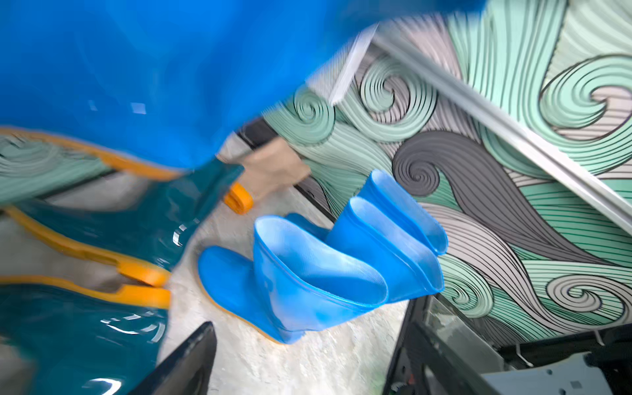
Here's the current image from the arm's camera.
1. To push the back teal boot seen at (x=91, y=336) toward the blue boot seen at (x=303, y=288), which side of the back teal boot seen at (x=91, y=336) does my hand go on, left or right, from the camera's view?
left
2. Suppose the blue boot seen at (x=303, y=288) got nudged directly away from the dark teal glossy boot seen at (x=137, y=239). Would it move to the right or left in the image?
right
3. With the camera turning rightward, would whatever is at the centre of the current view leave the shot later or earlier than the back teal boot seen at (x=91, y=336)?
later
